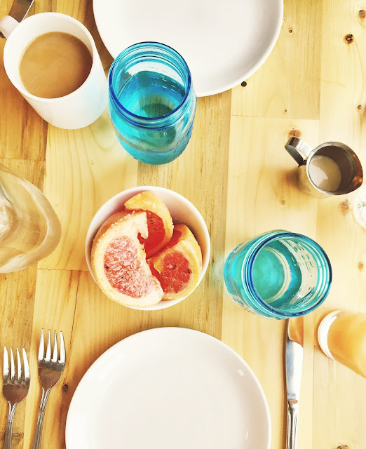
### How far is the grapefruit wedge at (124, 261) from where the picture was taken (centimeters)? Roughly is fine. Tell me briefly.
The range from the camera to the grapefruit wedge at (124, 261) is 53 centimeters.

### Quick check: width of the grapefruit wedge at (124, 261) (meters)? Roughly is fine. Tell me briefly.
From the image, the width of the grapefruit wedge at (124, 261) is estimated at 0.05 meters.

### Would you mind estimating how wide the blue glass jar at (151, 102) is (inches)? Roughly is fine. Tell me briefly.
To fit around the blue glass jar at (151, 102), the fingers should spread 3 inches.

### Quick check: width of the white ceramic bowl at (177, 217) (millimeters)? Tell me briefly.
The white ceramic bowl at (177, 217) is roughly 111 millimeters across.

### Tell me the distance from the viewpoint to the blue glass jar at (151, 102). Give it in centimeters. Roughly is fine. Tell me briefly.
In this image, the depth of the blue glass jar at (151, 102) is roughly 58 centimeters.

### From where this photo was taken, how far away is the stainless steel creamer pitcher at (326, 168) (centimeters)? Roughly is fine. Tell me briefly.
Looking through the camera, the stainless steel creamer pitcher at (326, 168) is about 60 centimeters away.

